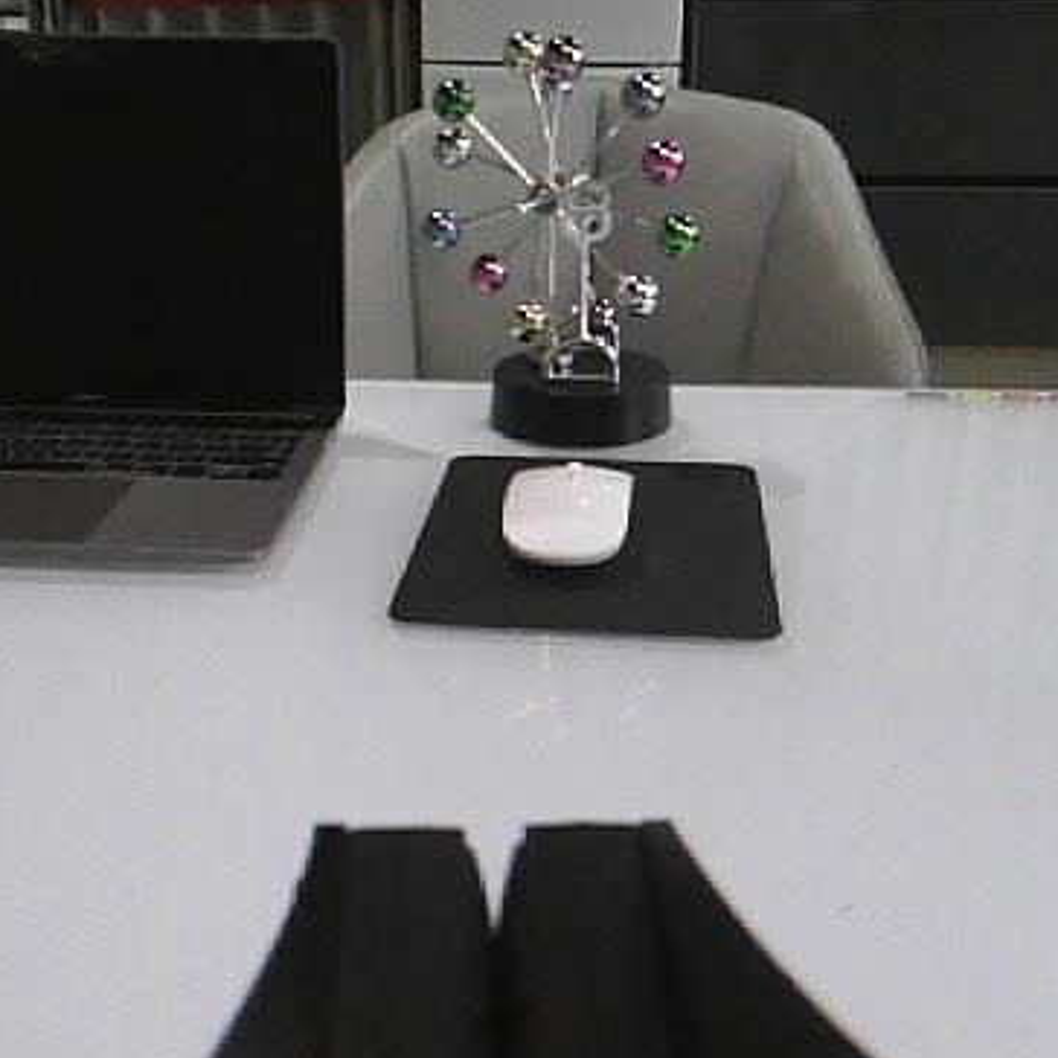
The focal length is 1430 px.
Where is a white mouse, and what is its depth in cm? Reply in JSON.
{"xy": [568, 513], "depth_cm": 63.8}
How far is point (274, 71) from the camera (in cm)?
78.5
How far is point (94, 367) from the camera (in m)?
0.84
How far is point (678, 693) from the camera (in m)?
0.54
